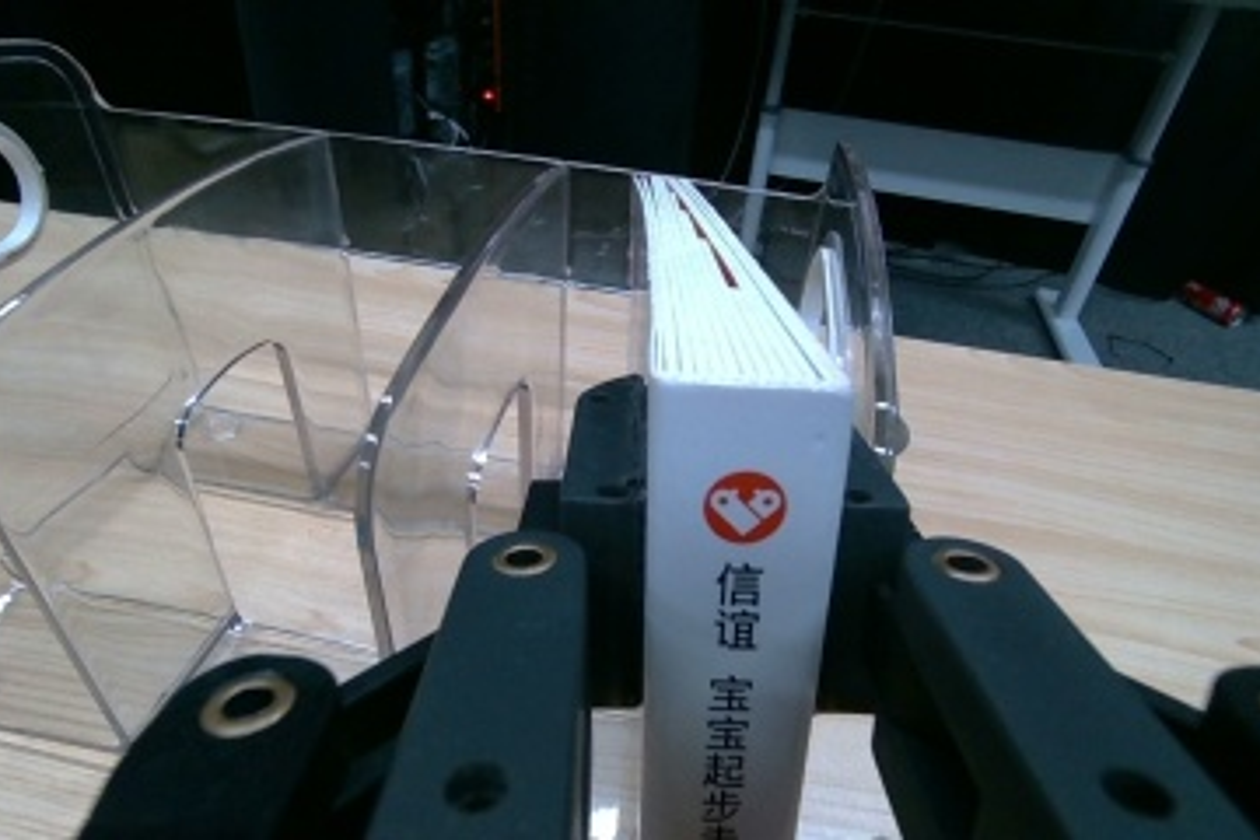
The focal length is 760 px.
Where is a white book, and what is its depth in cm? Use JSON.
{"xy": [708, 393], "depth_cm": 6.5}
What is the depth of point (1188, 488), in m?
0.322
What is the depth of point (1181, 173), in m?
1.735
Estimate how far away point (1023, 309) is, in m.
1.802
